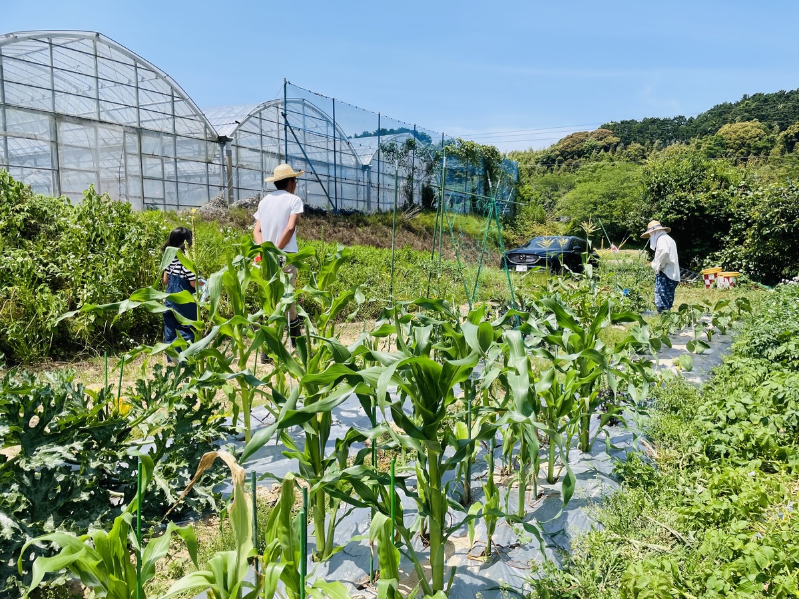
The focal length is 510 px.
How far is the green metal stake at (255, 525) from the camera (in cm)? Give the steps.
Endpoints: (254, 470), (256, 579)
Real size: about 29.9 cm
Size in pixels = sqrt((256 - 254)^2 + (579 - 470)^2) = 109 px
Distance from the camera = focal length * real size / size in pixels = 510 * 29.9 / 109 = 139.9 cm
